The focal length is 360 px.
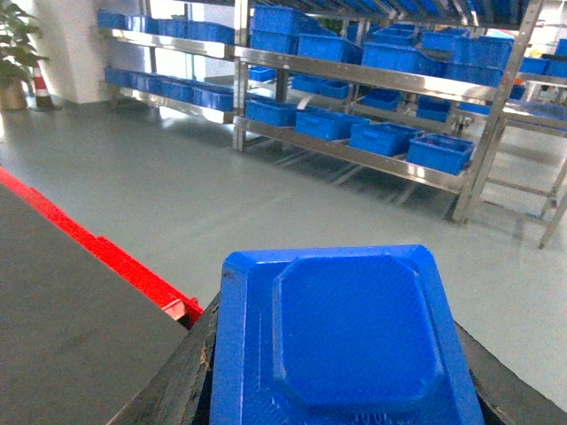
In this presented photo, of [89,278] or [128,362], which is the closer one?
[128,362]

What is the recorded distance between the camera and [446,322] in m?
0.069

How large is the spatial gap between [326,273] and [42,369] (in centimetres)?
44.2

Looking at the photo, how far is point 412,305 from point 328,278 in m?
0.017

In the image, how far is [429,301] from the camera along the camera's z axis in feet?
0.230

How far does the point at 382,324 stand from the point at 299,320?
0.62 inches

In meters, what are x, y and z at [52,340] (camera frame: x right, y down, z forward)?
(-0.279, 0.139, 0.417)

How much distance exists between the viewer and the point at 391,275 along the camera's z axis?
72mm

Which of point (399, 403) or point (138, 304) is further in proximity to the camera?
point (138, 304)

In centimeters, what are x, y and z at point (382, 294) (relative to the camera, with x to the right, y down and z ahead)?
(1.8, 1.4, 7.0)

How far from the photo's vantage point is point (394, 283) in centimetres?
7.1

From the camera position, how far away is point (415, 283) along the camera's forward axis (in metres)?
0.072

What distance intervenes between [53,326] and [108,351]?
87mm

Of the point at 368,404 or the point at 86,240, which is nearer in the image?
the point at 368,404

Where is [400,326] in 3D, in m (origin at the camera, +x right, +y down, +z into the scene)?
(0.020, 0.020, 0.067)

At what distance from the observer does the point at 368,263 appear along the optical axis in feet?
0.236

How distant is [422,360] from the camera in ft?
0.211

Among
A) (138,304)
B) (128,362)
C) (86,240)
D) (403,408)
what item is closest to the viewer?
(403,408)

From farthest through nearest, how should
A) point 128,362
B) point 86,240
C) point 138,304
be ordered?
1. point 86,240
2. point 138,304
3. point 128,362

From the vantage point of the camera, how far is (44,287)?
49.4cm

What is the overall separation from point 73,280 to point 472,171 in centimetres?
244.5

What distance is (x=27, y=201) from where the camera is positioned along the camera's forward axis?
700 mm
